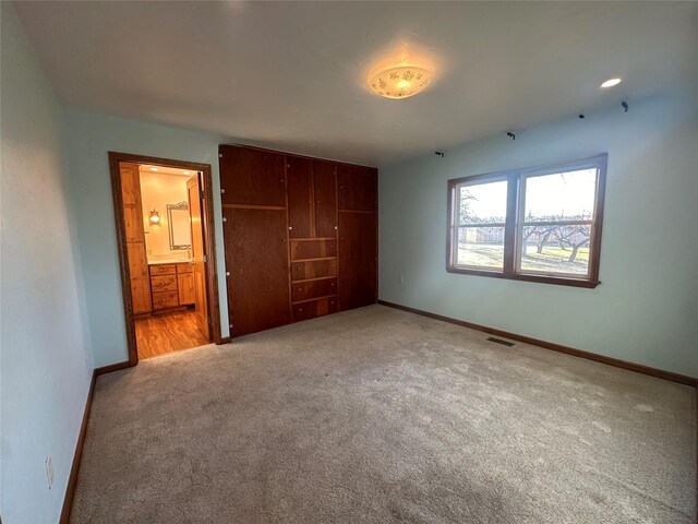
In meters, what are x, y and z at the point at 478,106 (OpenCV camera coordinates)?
(1.15, -1.38, 2.67)

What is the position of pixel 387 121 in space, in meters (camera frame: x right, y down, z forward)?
(0.39, -1.41, 3.02)

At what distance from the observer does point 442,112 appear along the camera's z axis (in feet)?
9.21

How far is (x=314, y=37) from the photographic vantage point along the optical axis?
1.71m

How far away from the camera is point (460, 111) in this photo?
2.79 meters

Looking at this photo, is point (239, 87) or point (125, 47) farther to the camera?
point (239, 87)

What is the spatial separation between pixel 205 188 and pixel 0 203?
8.00ft

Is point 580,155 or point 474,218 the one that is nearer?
point 580,155

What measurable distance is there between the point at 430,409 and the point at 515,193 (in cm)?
264

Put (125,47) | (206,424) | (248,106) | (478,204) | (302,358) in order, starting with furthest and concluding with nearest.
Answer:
(478,204), (302,358), (248,106), (206,424), (125,47)

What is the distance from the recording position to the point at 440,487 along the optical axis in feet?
5.16

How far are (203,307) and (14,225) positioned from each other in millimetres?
2897

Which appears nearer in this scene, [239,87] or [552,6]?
[552,6]

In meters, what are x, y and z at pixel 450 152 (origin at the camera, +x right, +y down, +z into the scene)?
(1.39, -1.49, 4.09)

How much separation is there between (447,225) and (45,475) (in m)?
4.23

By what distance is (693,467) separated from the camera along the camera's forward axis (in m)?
1.67

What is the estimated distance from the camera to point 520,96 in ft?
8.14

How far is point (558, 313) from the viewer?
3.25m

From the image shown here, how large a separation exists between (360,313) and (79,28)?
13.8ft

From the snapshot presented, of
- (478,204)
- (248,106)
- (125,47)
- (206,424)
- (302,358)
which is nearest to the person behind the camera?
(125,47)

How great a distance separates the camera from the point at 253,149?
12.4 feet

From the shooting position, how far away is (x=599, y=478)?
162 centimetres

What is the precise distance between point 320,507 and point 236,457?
628 mm
